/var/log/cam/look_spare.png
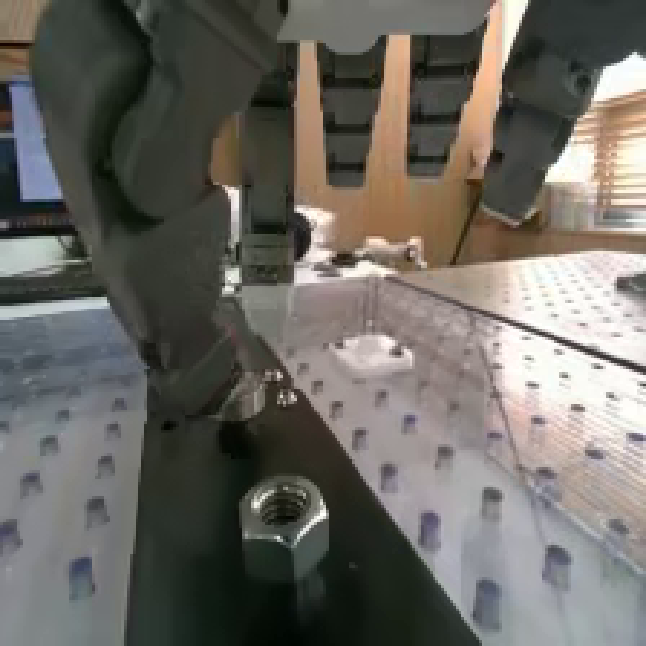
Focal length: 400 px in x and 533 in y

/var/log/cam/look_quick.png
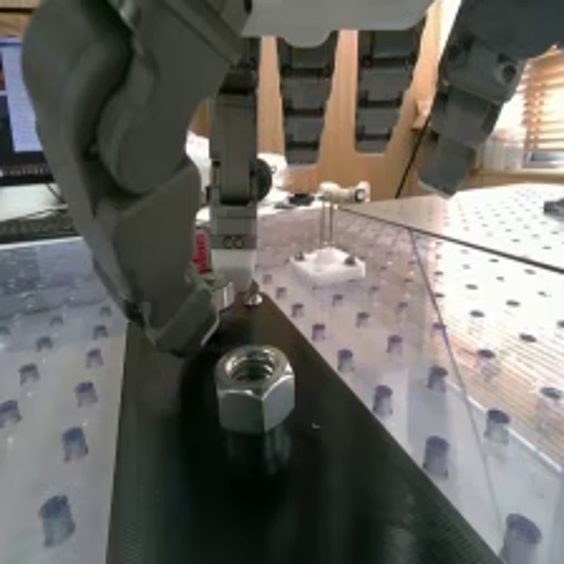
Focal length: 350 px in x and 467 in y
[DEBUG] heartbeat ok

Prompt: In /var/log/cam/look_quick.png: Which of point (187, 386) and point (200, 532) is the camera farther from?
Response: Point (187, 386).

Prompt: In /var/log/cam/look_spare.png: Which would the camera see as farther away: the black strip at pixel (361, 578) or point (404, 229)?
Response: Point (404, 229).

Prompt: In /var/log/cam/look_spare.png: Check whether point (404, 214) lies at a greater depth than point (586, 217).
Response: Yep.

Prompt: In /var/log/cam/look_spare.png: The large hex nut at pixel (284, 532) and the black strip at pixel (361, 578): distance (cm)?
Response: Around 2.5 cm.

